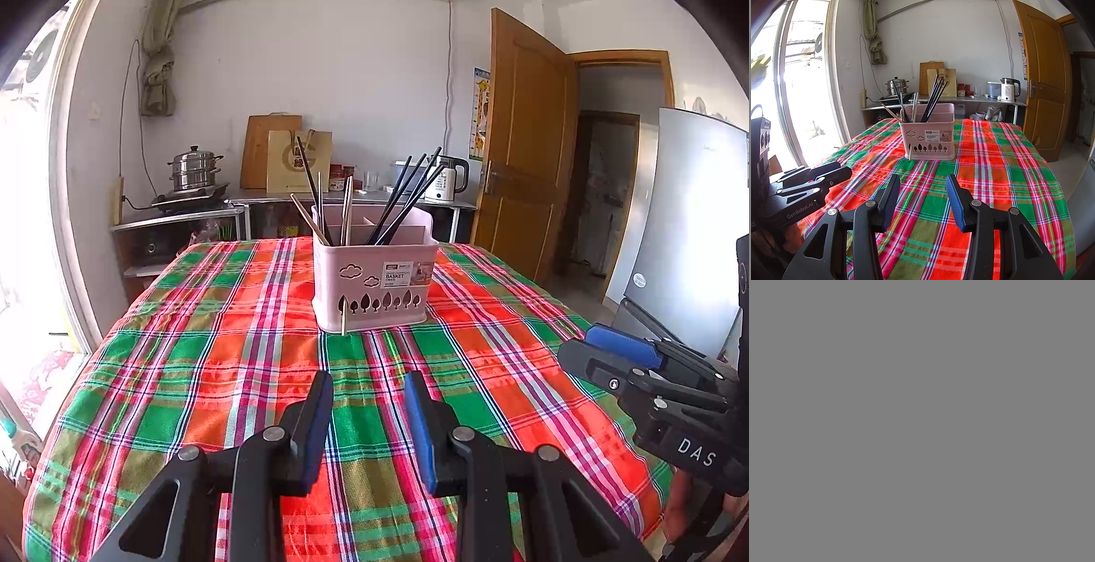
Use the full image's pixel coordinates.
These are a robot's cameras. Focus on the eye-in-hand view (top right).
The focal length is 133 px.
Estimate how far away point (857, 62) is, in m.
1.249
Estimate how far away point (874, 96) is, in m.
1.657
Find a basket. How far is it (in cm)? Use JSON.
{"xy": [929, 137], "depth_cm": 35.0}
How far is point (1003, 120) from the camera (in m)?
1.396
